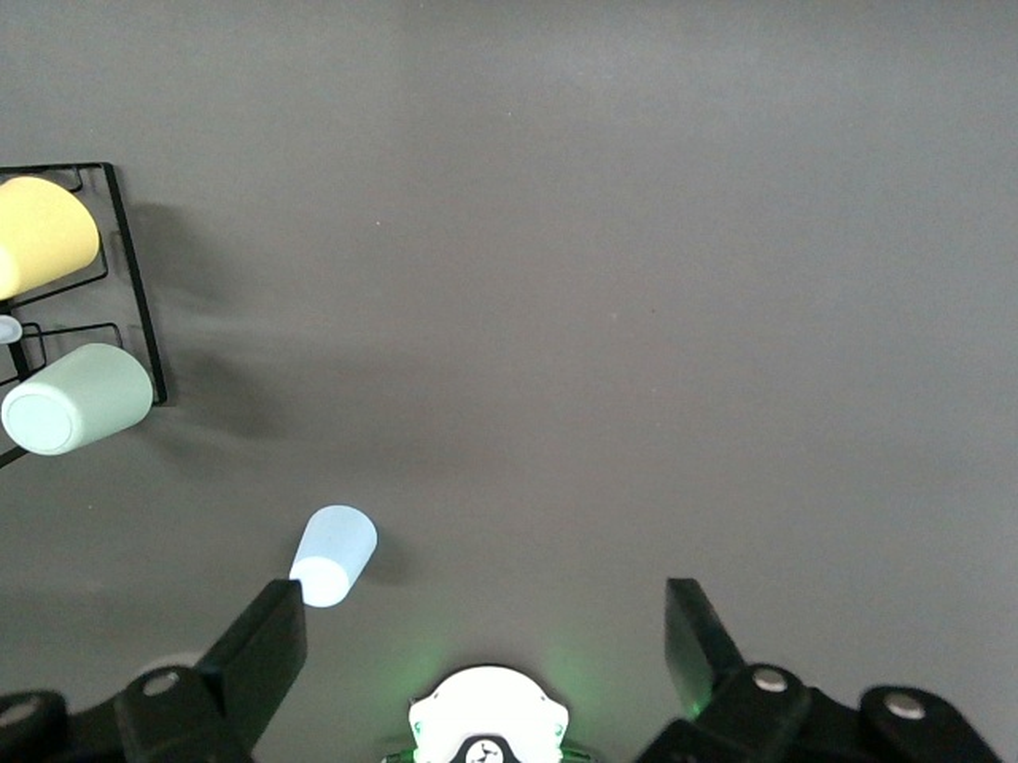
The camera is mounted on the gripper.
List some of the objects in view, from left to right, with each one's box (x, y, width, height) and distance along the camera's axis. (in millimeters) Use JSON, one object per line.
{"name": "yellow cup", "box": [0, 176, 100, 124], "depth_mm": 448}
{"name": "black wire rack", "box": [0, 162, 169, 243], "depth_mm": 589}
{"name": "light green cup", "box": [0, 343, 153, 112], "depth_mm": 470}

